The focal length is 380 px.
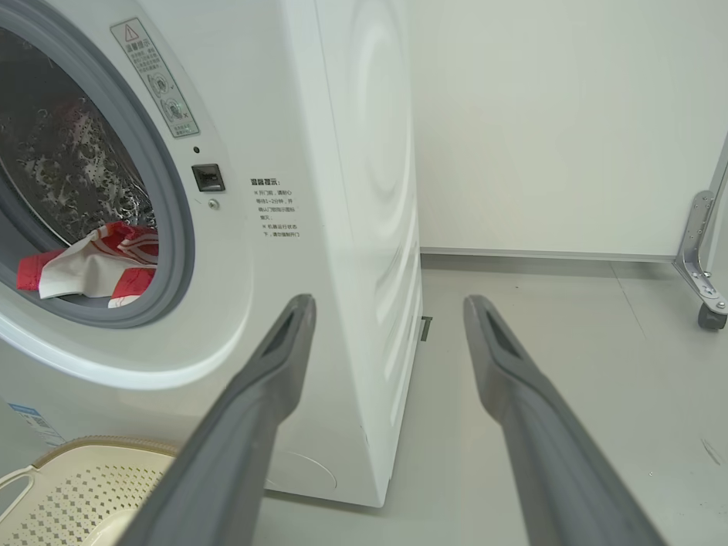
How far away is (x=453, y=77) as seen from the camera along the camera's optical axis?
760mm

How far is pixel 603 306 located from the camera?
81.6 cm

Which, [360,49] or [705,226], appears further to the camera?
[705,226]

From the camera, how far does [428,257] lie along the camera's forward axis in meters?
1.089

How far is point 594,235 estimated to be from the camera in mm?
840

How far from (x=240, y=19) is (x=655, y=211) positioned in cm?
88.1

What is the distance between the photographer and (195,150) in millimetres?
289

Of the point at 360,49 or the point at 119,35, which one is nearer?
the point at 119,35

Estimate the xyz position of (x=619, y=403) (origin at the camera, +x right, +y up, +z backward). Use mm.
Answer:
(424, -216, -601)

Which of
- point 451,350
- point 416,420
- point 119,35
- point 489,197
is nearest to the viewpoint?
point 119,35

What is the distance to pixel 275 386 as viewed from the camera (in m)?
0.079

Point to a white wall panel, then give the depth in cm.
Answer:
[560, 125], 75.2 cm

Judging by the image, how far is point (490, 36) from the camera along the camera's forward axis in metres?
0.711

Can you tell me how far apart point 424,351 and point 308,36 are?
2.060 feet

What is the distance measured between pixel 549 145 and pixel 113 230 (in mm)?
778

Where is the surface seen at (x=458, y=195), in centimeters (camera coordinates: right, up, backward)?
(21.4, 17.7, -87.6)

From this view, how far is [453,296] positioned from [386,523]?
0.550 meters

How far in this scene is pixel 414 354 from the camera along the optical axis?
0.751 meters
